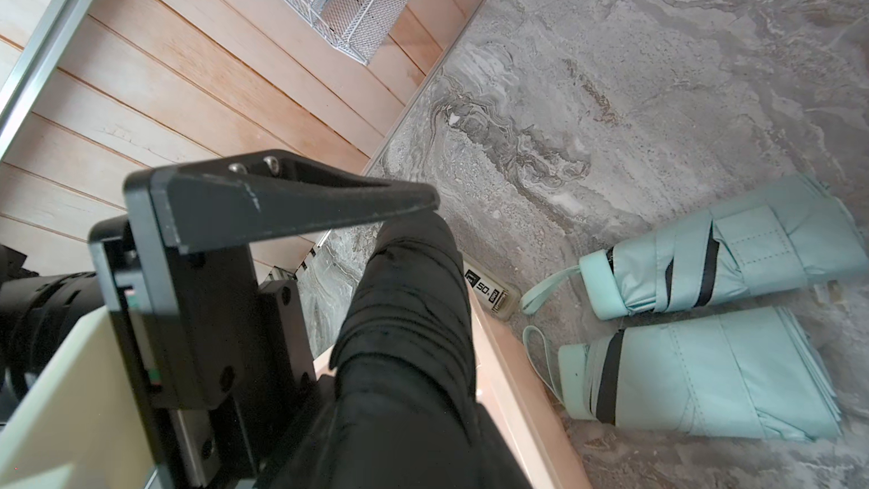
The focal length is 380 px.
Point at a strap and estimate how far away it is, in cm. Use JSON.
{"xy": [537, 295], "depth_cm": 36.8}
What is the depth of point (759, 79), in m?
0.32
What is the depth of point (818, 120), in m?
0.29
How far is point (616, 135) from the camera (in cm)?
39.2
